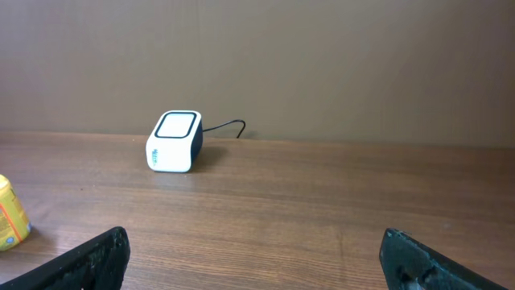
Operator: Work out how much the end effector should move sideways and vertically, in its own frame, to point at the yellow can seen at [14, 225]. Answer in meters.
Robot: left by 0.316 meters; down by 0.166 meters
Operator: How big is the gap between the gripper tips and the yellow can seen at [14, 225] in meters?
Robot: 0.405 meters
